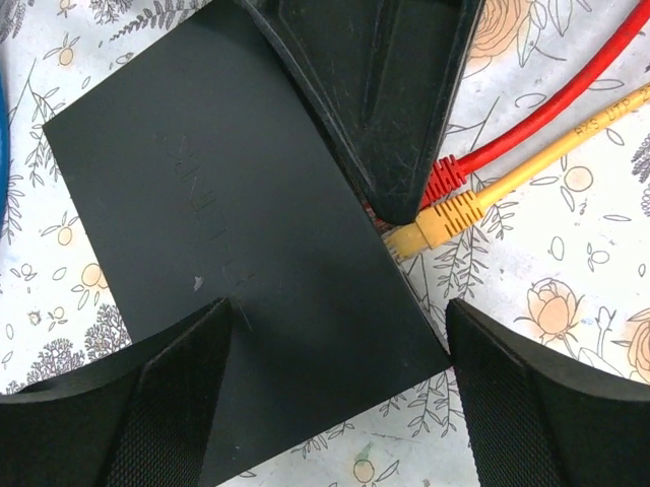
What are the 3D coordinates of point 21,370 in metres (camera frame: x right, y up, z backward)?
(-0.142, -0.060, -0.209)

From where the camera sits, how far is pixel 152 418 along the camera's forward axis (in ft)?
0.29

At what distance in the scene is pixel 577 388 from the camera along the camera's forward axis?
6.9 centimetres

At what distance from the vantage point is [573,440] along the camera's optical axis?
0.07m

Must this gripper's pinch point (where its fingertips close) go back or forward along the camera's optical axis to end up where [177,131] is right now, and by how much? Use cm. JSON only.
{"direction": "forward", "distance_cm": 1.9}

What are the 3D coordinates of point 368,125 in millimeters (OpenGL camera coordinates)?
(13, 36, -133)

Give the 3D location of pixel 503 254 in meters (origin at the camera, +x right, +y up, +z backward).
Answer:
(0.064, -0.004, -0.154)

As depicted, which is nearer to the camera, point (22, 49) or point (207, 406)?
point (207, 406)

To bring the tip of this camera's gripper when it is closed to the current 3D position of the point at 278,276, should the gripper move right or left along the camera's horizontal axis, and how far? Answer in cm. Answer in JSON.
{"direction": "left", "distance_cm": 2.1}

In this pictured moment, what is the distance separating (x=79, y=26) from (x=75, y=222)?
0.316 ft

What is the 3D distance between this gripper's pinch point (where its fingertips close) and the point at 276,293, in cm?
2.2

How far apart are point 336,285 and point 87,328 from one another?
127mm

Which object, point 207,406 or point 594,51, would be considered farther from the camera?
point 594,51

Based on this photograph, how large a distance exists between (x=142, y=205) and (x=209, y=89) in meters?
0.05

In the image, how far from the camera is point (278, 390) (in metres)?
0.15

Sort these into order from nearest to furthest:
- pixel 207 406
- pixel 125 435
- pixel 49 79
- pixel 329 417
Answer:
pixel 125 435 → pixel 207 406 → pixel 329 417 → pixel 49 79

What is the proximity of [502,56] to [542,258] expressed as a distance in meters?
0.08

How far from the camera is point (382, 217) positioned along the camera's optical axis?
144 mm

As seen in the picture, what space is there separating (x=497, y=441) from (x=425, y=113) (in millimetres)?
89

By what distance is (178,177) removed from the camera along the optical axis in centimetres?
16.6

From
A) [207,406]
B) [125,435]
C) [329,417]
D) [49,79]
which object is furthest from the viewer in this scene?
[49,79]

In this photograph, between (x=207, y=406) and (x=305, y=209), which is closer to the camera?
(x=207, y=406)

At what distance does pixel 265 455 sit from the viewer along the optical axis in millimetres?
147

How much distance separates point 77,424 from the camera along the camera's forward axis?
6.4 centimetres

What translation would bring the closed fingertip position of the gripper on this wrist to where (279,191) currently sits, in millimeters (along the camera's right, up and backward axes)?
(-21, 39, -5)

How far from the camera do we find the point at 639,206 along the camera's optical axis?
5.63 inches

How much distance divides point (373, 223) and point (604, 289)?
83 millimetres
